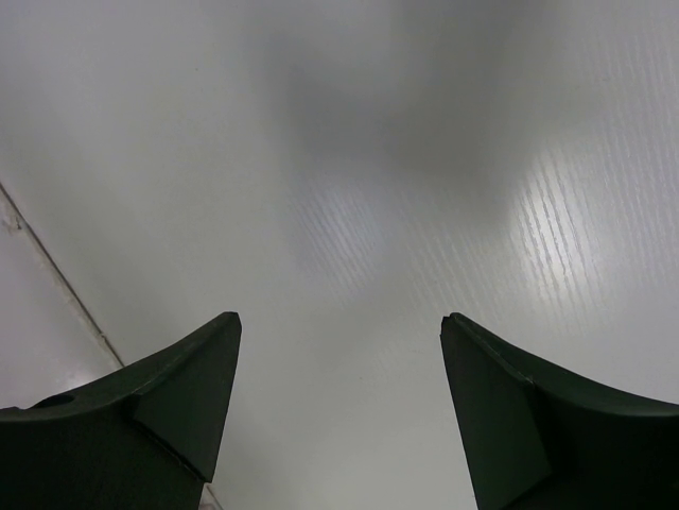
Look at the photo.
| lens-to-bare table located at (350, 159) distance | 219 millimeters |
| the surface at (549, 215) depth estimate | 202 millimeters |
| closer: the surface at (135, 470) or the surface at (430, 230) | The surface at (135, 470) |
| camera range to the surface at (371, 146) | 213 millimeters |
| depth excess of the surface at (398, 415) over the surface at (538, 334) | 52 millimeters |
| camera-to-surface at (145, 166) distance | 257 millimeters |
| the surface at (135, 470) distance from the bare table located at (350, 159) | 175 millimeters |
